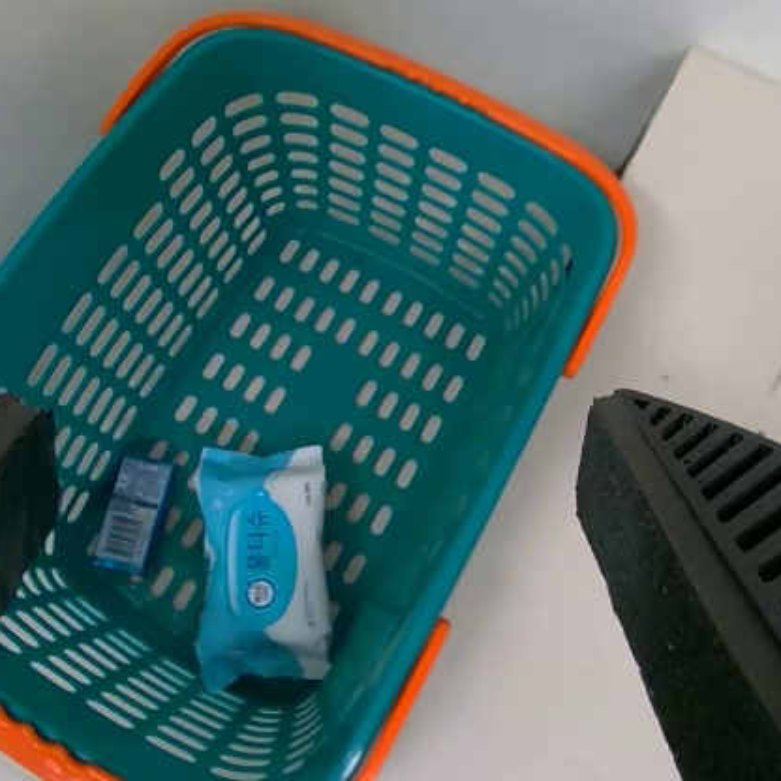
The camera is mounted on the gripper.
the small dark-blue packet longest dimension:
75 millimetres
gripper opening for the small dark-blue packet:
36 millimetres
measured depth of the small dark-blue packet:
490 millimetres
